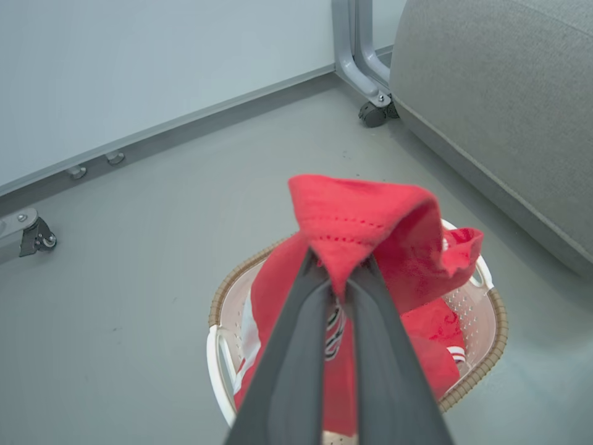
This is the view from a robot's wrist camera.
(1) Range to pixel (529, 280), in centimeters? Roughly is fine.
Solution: 46 cm
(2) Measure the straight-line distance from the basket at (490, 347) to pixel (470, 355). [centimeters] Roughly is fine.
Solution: 5 cm
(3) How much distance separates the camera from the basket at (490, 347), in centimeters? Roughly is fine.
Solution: 29 cm
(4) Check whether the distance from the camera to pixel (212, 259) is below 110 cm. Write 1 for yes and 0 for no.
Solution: 1
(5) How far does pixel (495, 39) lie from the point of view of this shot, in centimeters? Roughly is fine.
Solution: 36 cm
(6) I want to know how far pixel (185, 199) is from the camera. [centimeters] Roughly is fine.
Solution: 67 cm
